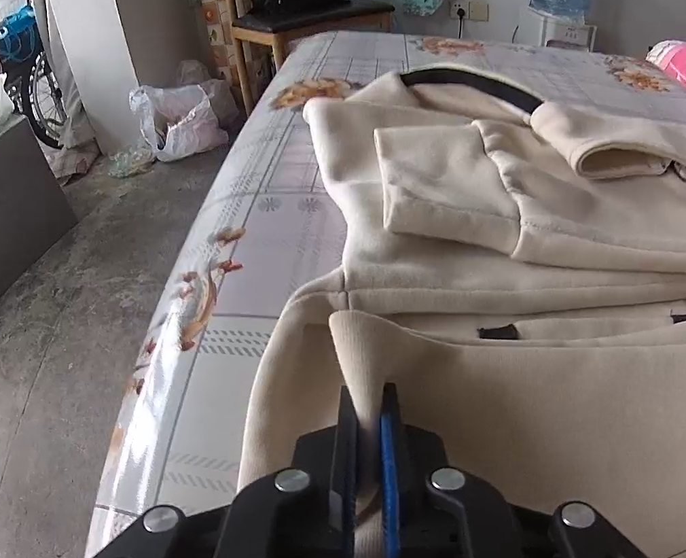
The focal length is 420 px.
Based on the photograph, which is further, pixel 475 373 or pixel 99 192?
pixel 99 192

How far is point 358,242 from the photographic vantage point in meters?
0.19

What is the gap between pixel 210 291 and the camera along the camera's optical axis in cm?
20.3

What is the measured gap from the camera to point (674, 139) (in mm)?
227

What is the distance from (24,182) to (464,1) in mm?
1759

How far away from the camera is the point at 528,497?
115 millimetres

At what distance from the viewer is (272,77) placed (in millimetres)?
1625

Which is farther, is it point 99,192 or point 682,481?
point 99,192

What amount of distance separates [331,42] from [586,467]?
567 mm

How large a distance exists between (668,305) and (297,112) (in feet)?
1.03

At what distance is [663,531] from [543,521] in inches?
3.47

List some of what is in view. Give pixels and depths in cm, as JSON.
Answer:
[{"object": "bed", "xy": [251, 222], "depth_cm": 23.8}, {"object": "cream jacket", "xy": [598, 386], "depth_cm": 13.1}]

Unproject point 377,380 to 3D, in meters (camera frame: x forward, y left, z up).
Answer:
(0.115, -0.010, -0.029)

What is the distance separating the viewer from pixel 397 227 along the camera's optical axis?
0.609 feet

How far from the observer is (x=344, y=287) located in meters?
0.17

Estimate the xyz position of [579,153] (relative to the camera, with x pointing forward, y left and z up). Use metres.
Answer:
(0.216, -0.142, 0.078)

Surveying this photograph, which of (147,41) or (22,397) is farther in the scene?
(147,41)

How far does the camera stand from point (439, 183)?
0.21 meters
